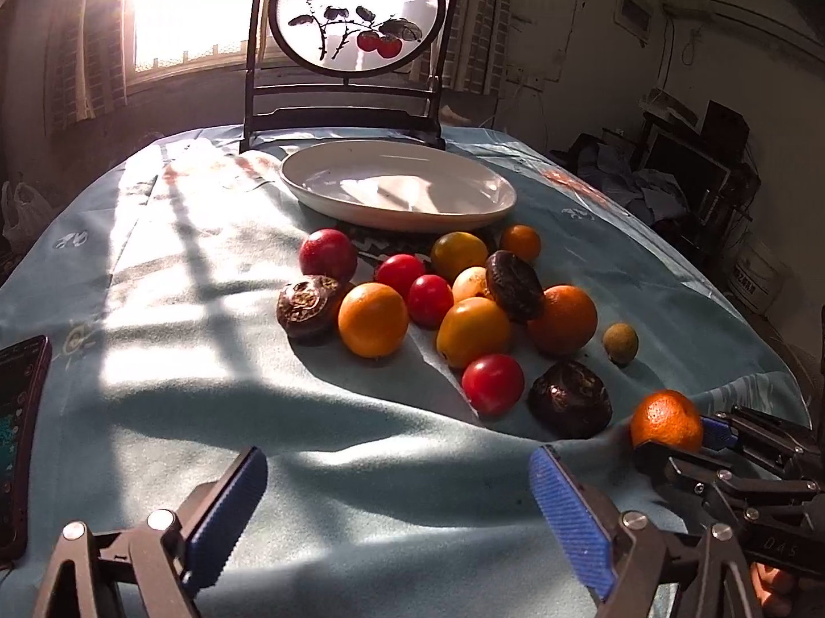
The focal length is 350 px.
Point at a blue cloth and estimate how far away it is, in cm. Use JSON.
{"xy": [398, 581], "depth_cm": 10.5}
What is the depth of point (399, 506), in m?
0.135
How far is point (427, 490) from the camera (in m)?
0.139
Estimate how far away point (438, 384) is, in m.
0.186
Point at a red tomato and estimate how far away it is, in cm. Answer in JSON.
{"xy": [493, 381], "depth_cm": 16.3}
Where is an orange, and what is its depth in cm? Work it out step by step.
Position in the image: (373, 317)
Opposite edges: (359, 355), (385, 285)
Span in the image = sqrt((385 - 359)^2 + (355 - 285)^2) = 75 px
Real span: about 3.9 cm
Distance = focal length * real span / span in the image = 350 * 3.9 / 75 = 18.2 cm
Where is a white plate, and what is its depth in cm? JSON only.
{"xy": [395, 186], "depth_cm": 37.1}
